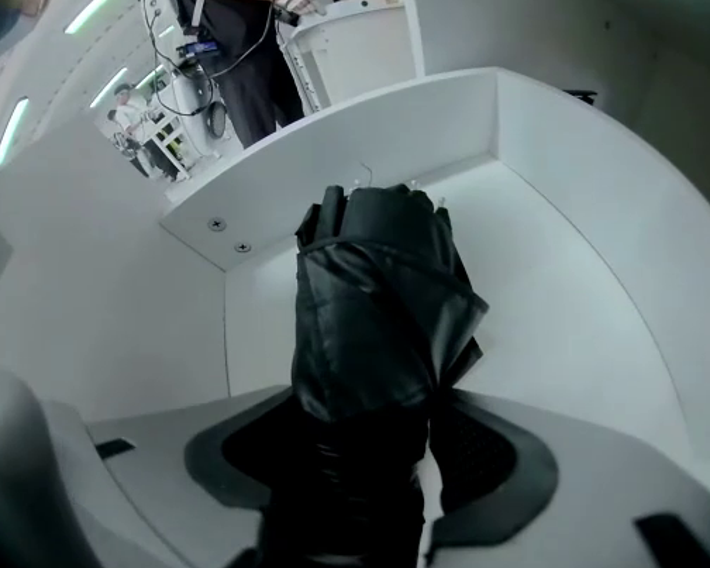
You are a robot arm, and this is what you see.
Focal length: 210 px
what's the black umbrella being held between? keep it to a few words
the two gripper fingers

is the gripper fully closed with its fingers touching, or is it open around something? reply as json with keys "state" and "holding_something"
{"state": "open around something", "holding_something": true}

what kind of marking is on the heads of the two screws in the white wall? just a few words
a cross shape

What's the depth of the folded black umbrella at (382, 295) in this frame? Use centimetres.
8.3 centimeters

